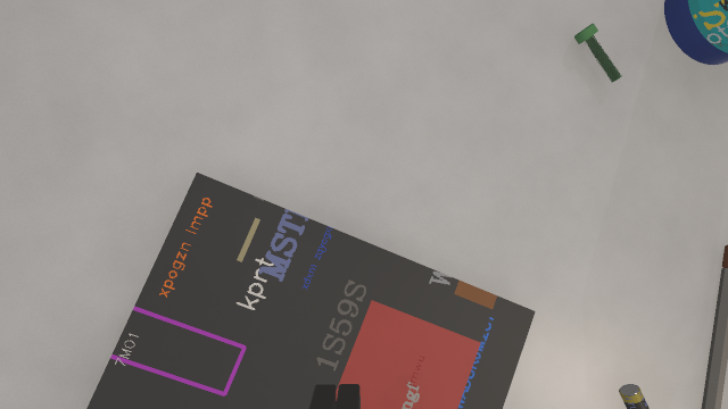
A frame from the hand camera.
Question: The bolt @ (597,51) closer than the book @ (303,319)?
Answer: Nope

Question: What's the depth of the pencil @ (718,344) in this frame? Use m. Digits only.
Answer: 0.233

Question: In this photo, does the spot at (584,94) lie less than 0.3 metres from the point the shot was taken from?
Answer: Yep

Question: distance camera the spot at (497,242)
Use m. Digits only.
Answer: 0.219

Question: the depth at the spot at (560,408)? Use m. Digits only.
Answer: 0.220

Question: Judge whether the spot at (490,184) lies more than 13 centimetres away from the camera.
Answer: Yep

